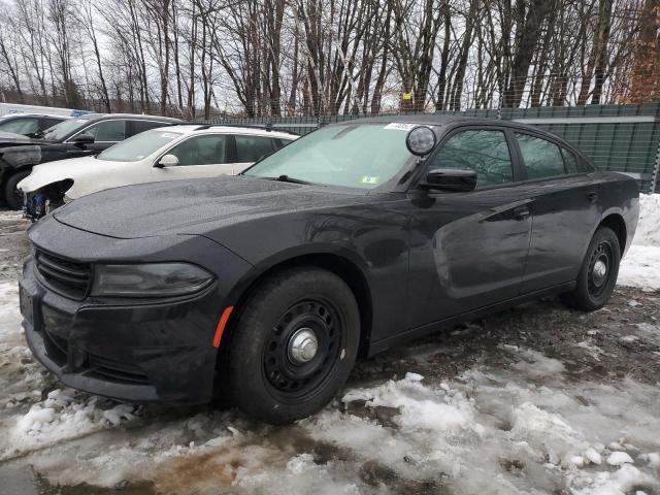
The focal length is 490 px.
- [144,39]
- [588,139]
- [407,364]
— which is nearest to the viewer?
[407,364]

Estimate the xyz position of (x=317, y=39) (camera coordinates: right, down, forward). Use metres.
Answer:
(-0.54, -8.77, 20.67)

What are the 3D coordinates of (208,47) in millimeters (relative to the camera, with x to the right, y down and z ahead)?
(-6334, -10431, 25594)

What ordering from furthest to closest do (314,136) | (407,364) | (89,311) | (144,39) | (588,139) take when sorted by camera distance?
(144,39) > (588,139) > (314,136) > (407,364) > (89,311)

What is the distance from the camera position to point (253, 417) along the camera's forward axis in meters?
2.23

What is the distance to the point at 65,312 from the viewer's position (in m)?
2.01

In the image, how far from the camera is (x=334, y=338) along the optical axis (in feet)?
8.06

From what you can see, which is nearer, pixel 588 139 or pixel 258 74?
pixel 588 139

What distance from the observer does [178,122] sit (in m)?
9.29

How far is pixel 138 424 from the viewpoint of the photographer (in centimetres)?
230

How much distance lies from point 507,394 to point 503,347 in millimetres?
733

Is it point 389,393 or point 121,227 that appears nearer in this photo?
point 121,227

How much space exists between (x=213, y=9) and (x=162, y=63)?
859 centimetres

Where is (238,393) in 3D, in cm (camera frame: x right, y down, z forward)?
(-40, 63, 213)

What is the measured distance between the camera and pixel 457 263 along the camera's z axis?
2.89m

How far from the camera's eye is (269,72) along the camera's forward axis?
78.4 feet

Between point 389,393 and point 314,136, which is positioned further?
point 314,136

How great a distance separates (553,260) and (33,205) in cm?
556

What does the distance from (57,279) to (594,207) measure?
3811mm

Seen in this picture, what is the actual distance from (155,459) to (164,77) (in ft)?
101

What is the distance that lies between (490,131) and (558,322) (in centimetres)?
170

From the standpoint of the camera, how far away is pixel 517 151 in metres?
3.53

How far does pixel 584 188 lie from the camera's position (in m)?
3.83
